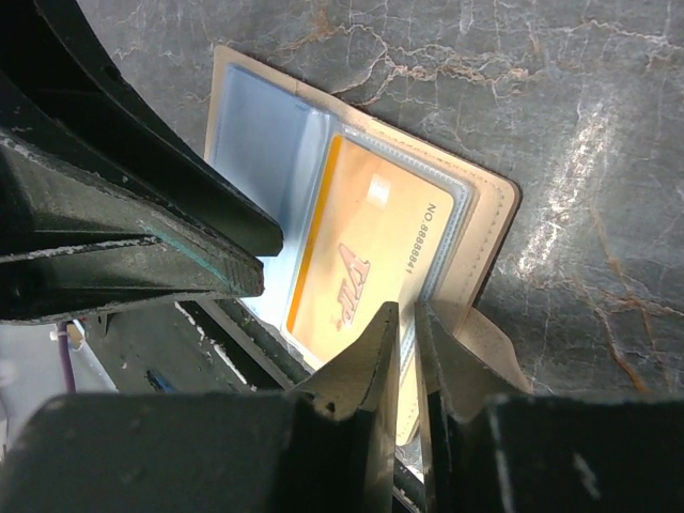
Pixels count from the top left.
Hey, is the gold card seen at <384, 211> within 1 centimetre of your fingertips right now?

no

